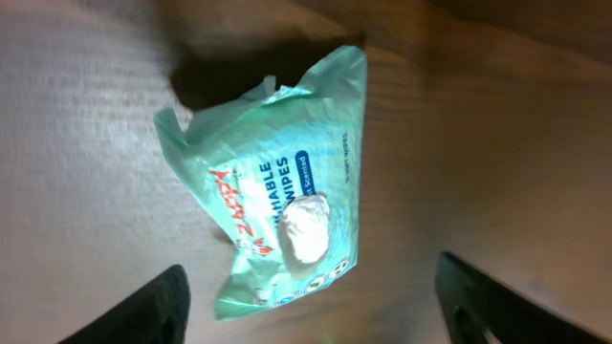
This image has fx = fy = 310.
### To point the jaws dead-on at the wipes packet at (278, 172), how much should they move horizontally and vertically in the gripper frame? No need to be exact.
Left 1 cm / up 3 cm

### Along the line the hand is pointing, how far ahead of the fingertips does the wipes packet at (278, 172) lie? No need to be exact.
About 2 cm

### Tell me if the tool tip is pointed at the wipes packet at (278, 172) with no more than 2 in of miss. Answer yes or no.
Yes

